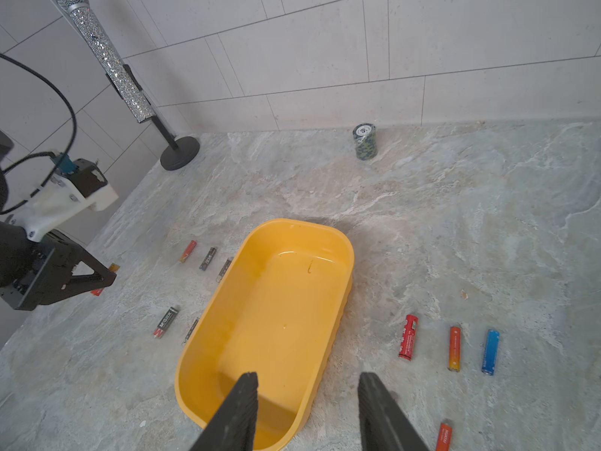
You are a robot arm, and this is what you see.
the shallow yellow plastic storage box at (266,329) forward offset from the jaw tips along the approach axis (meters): 0.21
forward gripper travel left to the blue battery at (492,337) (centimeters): 14
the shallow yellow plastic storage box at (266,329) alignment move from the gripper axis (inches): left: 2; down: 7
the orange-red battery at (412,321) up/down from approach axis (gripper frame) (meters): down: 0.13
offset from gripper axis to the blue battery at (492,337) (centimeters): right: 20; down: 12
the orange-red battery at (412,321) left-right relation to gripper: right
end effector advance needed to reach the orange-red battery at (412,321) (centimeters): 17
